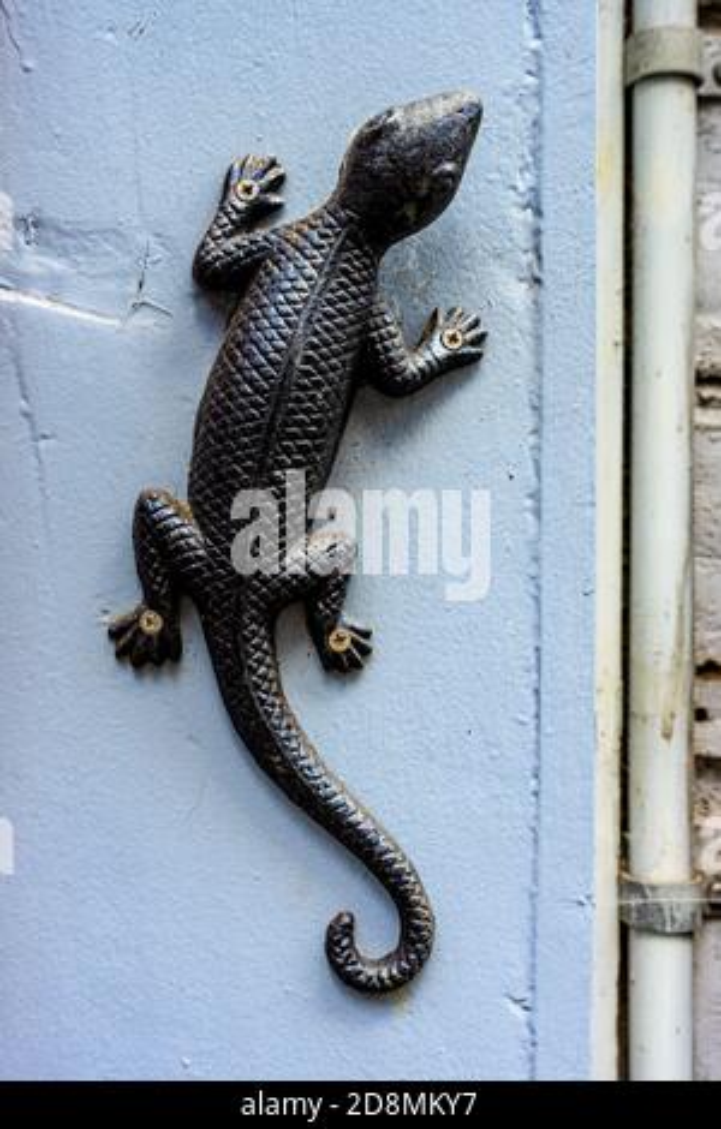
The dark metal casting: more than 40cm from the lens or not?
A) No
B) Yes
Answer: B
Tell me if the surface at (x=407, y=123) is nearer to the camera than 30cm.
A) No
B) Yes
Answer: A
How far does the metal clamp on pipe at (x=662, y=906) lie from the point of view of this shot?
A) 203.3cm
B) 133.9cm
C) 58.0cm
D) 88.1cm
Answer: C
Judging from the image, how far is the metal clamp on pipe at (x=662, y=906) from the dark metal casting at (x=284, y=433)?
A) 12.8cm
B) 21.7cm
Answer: B
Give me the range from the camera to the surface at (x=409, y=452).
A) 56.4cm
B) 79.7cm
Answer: A
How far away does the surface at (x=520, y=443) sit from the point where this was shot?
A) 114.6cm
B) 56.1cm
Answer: B
